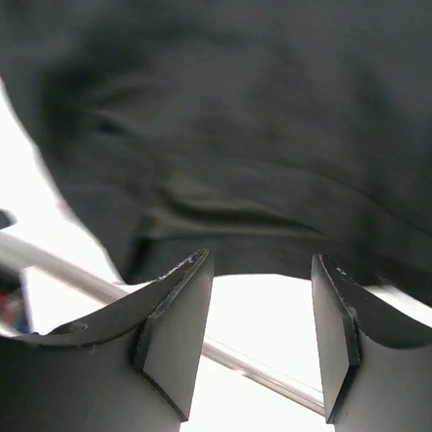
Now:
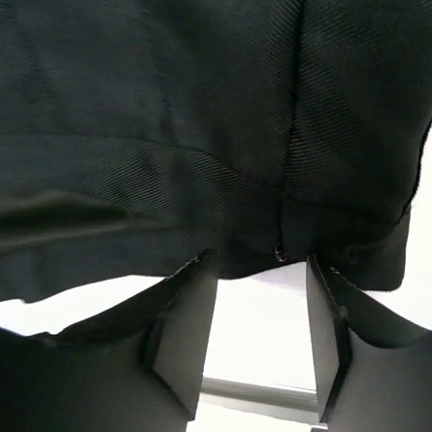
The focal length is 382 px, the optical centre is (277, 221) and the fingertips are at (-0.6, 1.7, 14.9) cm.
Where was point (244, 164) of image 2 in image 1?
[388, 202]
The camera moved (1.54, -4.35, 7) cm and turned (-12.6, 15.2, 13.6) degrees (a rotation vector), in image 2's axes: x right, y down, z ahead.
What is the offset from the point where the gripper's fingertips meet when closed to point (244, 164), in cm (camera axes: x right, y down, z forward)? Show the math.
Same point in image 1: (388, 202)
Lens distortion: small
Without the rotation = (388, 202) rotated by (12.6, -15.2, -13.6) degrees = (269, 104)
Parallax in y = 104 - 164 = -60 px
Pixels from centre = 104 - 221 = -117 px
Depth = (focal length * move down - pixels from centre * move ahead) / parallax = (382 * (-4.35) - (-117) * 7) / (-60) = (-1661.7 - (-819)) / (-60) = -842.7 / (-60) = 14.0 cm
Right of the camera = (x - centre x) * depth / focal length = (244 - 277) * 14.0 / 382 = -1.2 cm
Down from the camera = (y - centre y) * depth / focal length = (164 - 221) * 14.0 / 382 = -2.1 cm
From the fingertips = (right, down, depth) - fingertips = (-1.2, -2.1, 14.0) - (-0.6, 1.7, 14.9) = (-0.6, -3.8, -0.9) cm
Between the fingers? no
